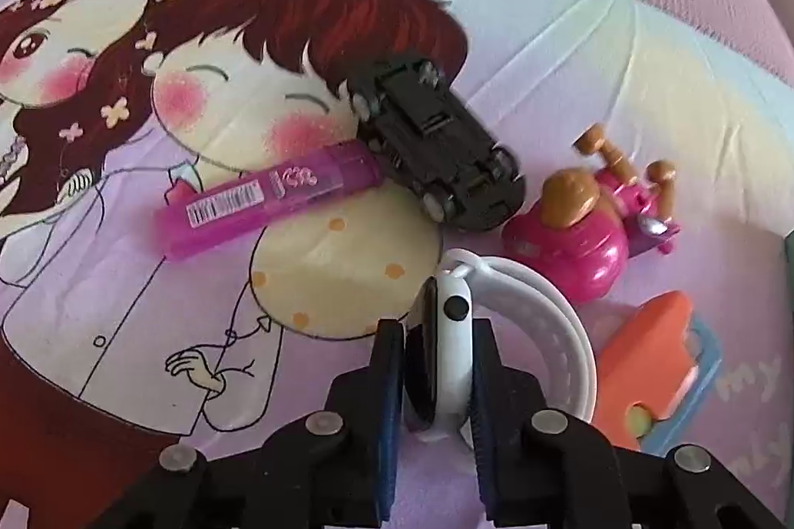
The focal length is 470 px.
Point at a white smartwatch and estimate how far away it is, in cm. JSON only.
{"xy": [568, 380], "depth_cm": 11.8}
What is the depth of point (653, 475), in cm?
6.6
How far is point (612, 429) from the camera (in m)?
0.119
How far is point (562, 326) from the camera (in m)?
0.120
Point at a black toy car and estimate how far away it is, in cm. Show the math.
Pixel: (428, 140)
Edge pixels: (393, 179), (470, 112)
Apparent size = √((470 - 393)² + (179 - 112)²) = 102 px
Physical size ≈ 3.6 cm
Distance = focal length · physical size / apparent size = 470 · 3.6 / 102 = 16.6 cm
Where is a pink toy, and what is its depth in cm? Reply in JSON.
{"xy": [193, 223], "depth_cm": 14.0}
